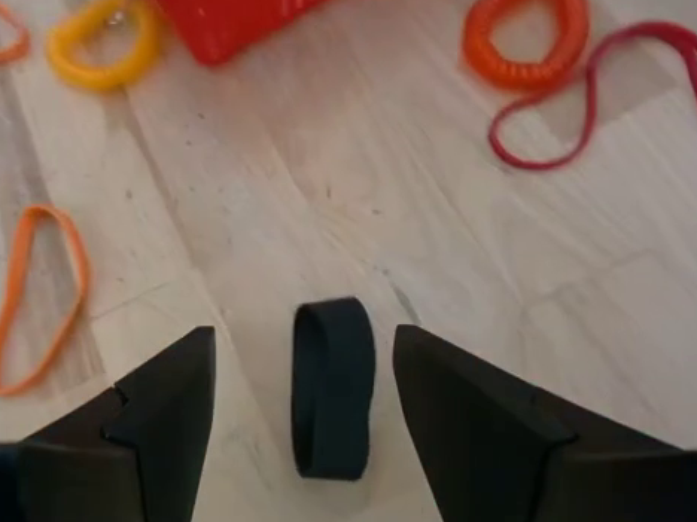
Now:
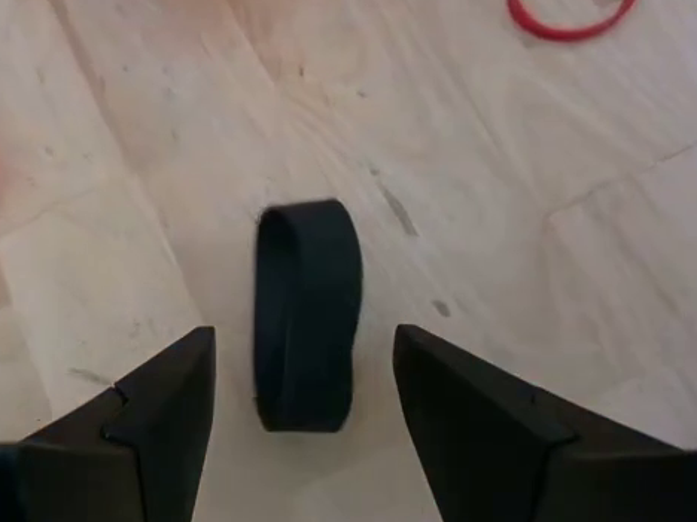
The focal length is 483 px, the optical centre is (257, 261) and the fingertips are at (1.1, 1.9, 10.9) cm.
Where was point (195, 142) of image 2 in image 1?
[245, 247]
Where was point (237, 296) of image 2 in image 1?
[279, 372]
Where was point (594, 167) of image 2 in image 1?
[562, 270]
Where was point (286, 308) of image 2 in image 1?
[317, 382]
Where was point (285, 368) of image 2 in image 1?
[317, 430]
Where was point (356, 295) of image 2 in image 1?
[370, 373]
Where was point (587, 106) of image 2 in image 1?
[555, 222]
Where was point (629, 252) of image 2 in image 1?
[593, 339]
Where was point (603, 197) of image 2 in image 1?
[570, 294]
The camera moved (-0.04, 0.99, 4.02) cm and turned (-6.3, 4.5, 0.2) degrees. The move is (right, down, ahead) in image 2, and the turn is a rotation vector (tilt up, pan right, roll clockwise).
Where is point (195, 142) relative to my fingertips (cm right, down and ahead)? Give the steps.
Same point in image 1: (245, 247)
Lens distortion: small
With the camera's turn undone = (245, 247) rotated by (6.3, -4.5, -0.2) degrees = (206, 193)
Parallax in y = 193 - 142 = 51 px
Pixels from centre = 193 - 261 = -68 px
Depth = (focal length · move down - pixels from centre · move ahead) / parallax = (483 · 0.99 - (-68) · 4.02) / 51 = (478.17 - (-273.36)) / 51 = 751.53 / 51 = 14.7 cm
Right of the camera = (x - centre x) · depth / focal length = (195 - 257) · 14.7 / 483 = -1.9 cm
Down from the camera = (y - centre y) · depth / focal length = (142 - 261) · 14.7 / 483 = -3.6 cm
Offset = (right, down, depth) - fingertips = (-1.9, -3.6, 14.7) - (1.1, 1.9, 10.9) = (-3.0, -5.5, 3.8) cm
Between the fingers? no
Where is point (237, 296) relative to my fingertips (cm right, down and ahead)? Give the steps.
Same point in image 1: (279, 372)
Lens distortion: small
With the camera's turn undone = (279, 372) rotated by (6.3, -4.5, -0.2) degrees = (241, 317)
Parallax in y = 317 - 296 = 21 px
Pixels from centre = 317 - 261 = 56 px
Depth = (focal length · move down - pixels from centre · move ahead) / parallax = (483 · 0.99 - 56 · 4.02) / 21 = (478.17 - 225.12) / 21 = 253.05 / 21 = 12.1 cm
Right of the camera = (x - centre x) · depth / focal length = (237 - 257) · 12.1 / 483 = -0.5 cm
Down from the camera = (y - centre y) · depth / focal length = (296 - 261) · 12.1 / 483 = 0.9 cm
Offset = (right, down, depth) - fingertips = (-0.5, 0.9, 12.1) - (1.1, 1.9, 10.9) = (-1.6, -1.0, 1.2) cm
Between the fingers? maybe
